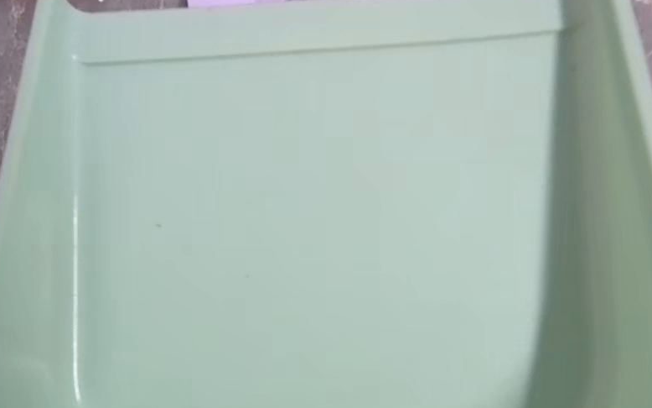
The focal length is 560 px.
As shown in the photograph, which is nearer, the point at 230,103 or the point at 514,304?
the point at 514,304

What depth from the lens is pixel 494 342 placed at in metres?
0.118

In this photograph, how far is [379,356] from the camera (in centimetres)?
11.9

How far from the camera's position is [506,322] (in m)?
0.119

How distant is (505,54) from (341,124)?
0.133 ft

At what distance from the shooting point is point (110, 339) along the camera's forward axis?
12.5 centimetres

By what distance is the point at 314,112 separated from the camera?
0.455 ft

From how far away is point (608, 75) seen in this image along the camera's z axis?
12.8cm

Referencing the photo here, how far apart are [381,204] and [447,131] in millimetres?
22

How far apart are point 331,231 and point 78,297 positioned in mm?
60

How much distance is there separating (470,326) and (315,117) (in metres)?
0.058

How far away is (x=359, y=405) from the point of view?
4.57 inches

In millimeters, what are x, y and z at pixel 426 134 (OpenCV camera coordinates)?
(23, -14, 134)

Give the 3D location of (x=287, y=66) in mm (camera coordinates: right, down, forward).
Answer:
(-10, -30, 143)

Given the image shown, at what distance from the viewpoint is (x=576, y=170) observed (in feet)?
0.419

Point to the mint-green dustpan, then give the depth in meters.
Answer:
[323,258], 0.127 meters
